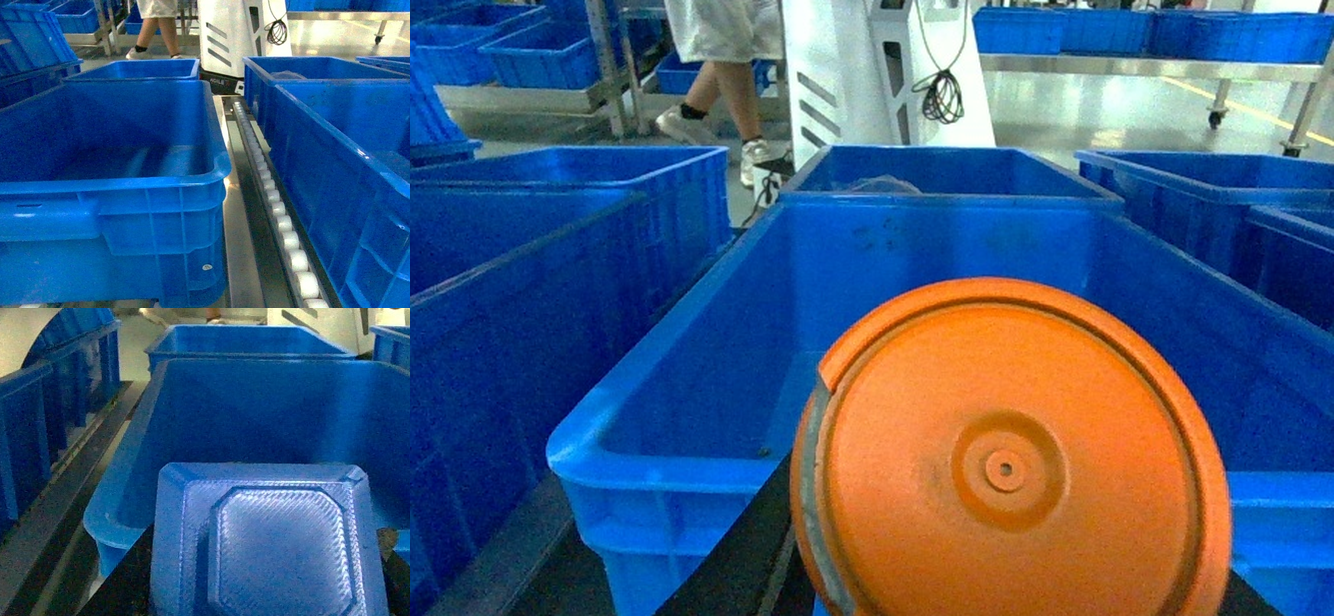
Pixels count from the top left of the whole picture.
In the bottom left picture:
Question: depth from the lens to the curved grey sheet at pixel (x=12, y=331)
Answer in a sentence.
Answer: The camera is 0.513 meters from the curved grey sheet at pixel (x=12, y=331).

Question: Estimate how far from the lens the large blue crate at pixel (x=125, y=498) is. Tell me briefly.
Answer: 0.232 meters from the camera.

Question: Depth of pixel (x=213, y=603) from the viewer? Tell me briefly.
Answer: Depth: 0.063 meters.

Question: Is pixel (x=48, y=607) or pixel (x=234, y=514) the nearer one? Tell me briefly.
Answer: Looks like pixel (x=234, y=514).

